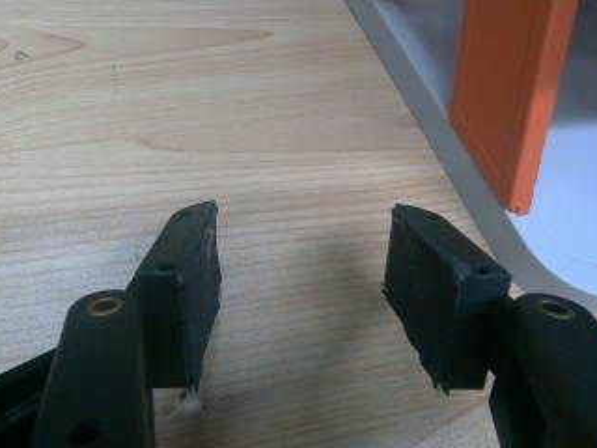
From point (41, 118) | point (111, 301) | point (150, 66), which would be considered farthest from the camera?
point (150, 66)

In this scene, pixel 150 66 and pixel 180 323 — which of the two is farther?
pixel 150 66

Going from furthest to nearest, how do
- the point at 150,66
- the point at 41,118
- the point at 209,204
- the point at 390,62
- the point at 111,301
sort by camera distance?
1. the point at 390,62
2. the point at 150,66
3. the point at 41,118
4. the point at 209,204
5. the point at 111,301

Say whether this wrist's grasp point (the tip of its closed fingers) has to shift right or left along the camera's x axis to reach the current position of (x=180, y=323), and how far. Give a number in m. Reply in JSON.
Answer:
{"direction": "left", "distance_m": 0.021}

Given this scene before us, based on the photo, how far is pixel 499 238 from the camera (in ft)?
0.420

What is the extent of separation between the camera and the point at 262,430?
0.093 m

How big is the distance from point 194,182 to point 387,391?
7.9 cm

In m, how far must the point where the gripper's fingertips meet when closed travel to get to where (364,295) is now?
0.022

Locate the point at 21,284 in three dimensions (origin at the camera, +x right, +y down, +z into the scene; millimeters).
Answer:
(-71, 15, 97)

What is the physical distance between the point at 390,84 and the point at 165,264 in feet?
0.415

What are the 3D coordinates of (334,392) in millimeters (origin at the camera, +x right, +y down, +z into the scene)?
(9, 41, 100)

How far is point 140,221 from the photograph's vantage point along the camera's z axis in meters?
0.113

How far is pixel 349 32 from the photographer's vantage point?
0.176 meters

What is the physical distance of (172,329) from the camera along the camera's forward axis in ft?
0.229

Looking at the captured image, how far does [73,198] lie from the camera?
4.41 inches

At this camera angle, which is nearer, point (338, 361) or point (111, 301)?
point (111, 301)

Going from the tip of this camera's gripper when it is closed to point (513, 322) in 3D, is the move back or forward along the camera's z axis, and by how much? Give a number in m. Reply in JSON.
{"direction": "back", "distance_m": 0.045}

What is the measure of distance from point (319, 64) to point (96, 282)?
11.6cm

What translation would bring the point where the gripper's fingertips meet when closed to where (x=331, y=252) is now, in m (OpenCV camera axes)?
(0.009, 0.001, 0.006)

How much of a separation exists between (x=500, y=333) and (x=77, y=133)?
126 mm

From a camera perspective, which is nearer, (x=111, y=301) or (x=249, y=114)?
(x=111, y=301)

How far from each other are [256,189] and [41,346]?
7.1 centimetres

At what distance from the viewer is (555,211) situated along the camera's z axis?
136 mm

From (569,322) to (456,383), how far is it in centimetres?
2.2

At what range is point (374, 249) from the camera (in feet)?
0.404

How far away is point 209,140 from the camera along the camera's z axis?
0.132 meters

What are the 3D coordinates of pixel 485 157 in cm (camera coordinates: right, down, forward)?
(5.7, -2.0, 12.8)
